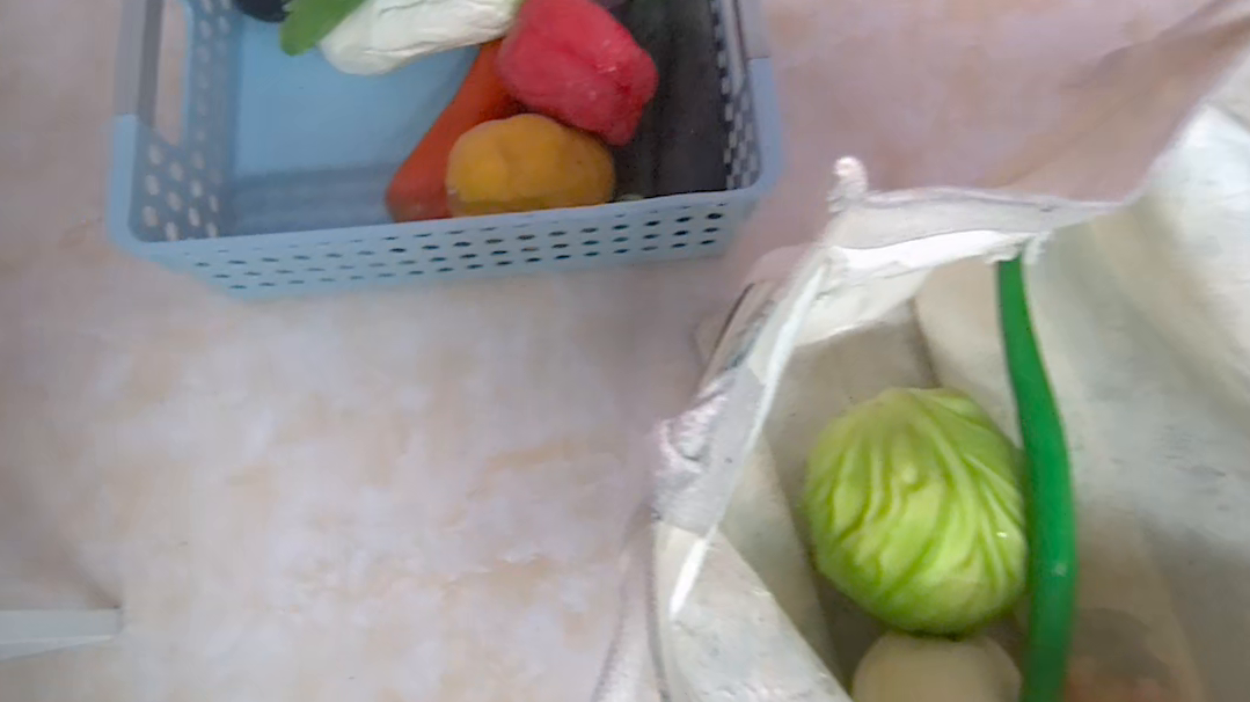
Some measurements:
If a cloth were dragged sideways across the view toward the left, which would be the final one it met, the red pepper located at (580, 61) or the long green pepper located at (1050, 554)?
the red pepper
Taking horizontal pixel position as a number rising toward the right, does the long green pepper located at (1050, 554) score higher than the red pepper located at (580, 61)?
yes
If someone viewed this photo upside down, would the red pepper located at (580, 61) look lower than the long green pepper located at (1050, 554) to them?
yes
If you crop this photo a little at a time from the bottom edge, which of the red pepper located at (580, 61) or the long green pepper located at (1050, 554) gets cut off first?
the long green pepper
Suppose a robot must pull the round green cabbage, not push it, so it lines up with the image centre. Which side of the round green cabbage should the gripper hold, left or right?
left
